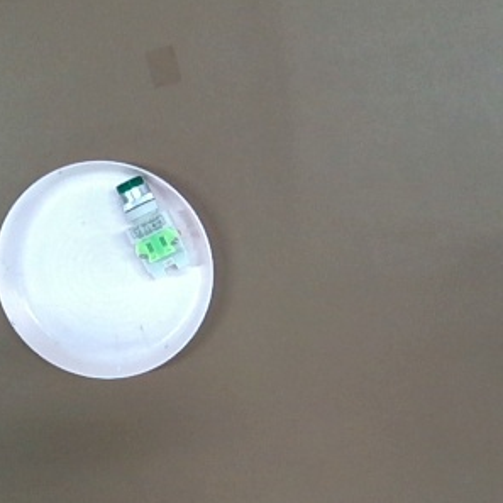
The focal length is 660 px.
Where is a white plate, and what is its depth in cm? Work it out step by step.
Pixel: (80, 298)
Endpoints: (26, 192), (181, 347)
Apparent size = √((181 - 26)² + (347 - 192)²) = 219 px
Physical size ≈ 18.5 cm
Depth = focal length × physical size / apparent size = 660 × 18.5 / 219 = 55.8 cm
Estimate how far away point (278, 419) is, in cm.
59.1
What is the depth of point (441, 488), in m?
0.599
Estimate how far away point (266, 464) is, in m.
0.598
